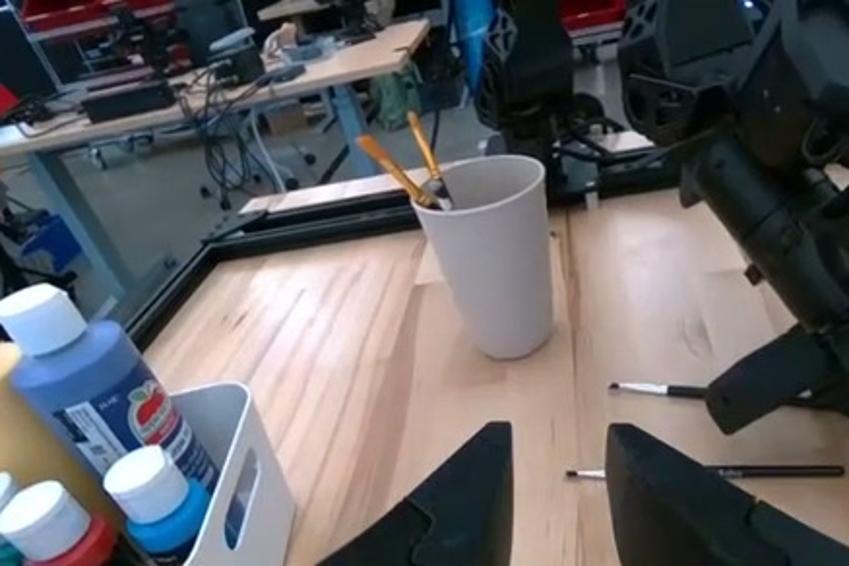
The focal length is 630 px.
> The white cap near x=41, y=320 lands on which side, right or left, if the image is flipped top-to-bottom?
left
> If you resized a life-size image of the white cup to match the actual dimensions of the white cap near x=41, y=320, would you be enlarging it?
no
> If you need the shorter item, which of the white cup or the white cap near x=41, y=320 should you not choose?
the white cup
